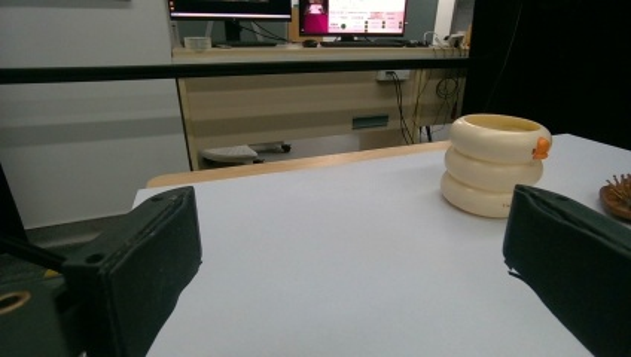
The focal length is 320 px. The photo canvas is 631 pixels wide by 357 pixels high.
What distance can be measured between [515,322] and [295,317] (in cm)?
15.9

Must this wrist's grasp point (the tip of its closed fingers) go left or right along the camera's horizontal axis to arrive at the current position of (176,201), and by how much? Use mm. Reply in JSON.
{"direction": "left", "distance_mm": 44}

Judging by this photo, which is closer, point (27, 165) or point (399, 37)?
point (27, 165)

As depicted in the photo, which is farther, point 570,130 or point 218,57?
point 570,130

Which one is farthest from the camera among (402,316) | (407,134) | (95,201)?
(407,134)

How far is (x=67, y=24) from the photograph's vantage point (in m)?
1.111

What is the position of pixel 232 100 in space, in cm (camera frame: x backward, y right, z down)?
(-141.5, -36.6, -34.3)

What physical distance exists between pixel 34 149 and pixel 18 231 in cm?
32.5

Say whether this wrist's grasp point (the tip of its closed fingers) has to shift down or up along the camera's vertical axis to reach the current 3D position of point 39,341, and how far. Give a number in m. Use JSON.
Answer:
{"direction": "down", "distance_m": 0.016}

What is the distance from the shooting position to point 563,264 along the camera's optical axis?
71 mm

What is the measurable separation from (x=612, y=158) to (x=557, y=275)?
0.638m

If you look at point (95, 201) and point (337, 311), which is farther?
point (95, 201)

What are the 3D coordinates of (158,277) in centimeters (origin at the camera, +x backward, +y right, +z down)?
(-6.9, -3.4, 2.1)

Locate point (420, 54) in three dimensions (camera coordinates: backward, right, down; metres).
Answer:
(-1.594, 0.516, -0.616)

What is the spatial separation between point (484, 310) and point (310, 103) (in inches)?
54.40

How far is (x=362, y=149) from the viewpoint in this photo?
7.583 feet

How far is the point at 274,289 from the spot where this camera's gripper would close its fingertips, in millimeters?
173

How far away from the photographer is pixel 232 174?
0.519 m

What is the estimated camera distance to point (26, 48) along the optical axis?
110.1cm

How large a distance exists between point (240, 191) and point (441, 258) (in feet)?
0.832

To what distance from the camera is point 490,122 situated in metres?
0.390

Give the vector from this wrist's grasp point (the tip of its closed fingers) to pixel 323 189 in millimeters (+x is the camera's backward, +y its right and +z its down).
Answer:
(-316, 0, 7)

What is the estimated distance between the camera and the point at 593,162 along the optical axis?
1.691ft

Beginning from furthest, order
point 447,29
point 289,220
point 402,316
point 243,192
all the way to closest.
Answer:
1. point 447,29
2. point 243,192
3. point 289,220
4. point 402,316

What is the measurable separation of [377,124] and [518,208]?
1.667 meters

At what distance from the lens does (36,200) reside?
128.9 cm

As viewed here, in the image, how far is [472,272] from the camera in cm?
28.0
